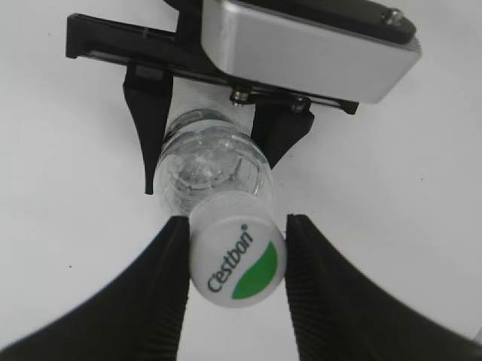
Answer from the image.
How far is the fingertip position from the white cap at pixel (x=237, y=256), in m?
0.010 m
